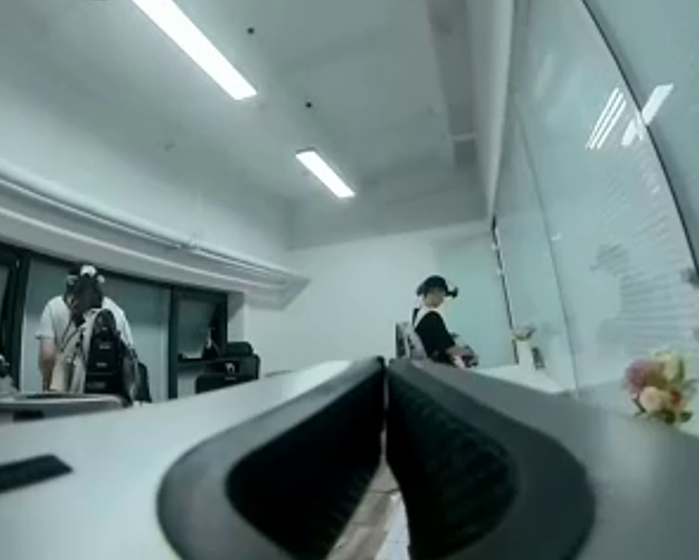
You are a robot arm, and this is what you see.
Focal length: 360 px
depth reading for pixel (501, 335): 4.5 m.
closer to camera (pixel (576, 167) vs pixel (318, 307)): Pixel (576, 167).
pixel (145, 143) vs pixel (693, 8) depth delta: 2.9 m.
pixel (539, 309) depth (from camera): 2.1 m.
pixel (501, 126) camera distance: 2.1 m.
